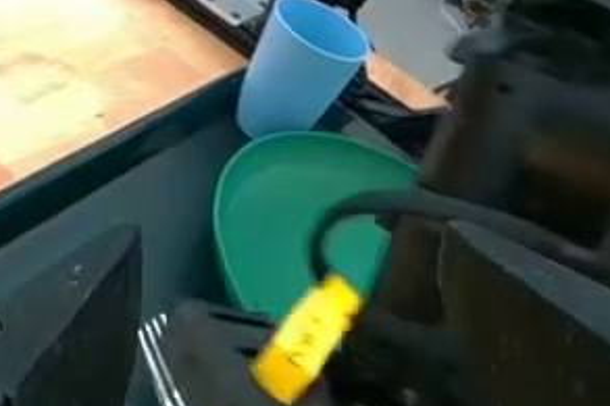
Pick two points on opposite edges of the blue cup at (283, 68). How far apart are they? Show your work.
Actual size ≈ 7.3 cm
Edges: (252, 55), (340, 92)
Apparent size = √((340 - 252)² + (92 - 55)²) = 95 px
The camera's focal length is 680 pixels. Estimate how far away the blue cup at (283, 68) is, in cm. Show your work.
Depth = focal length · actual size / apparent size = 680 · 7.3 / 95 = 52.3 cm
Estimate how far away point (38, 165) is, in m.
0.430
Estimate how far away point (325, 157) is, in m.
0.513
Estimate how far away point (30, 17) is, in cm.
54.7
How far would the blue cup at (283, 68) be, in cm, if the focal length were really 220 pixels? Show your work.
Depth = focal length · actual size / apparent size = 220 · 7.3 / 95 = 16.9 cm
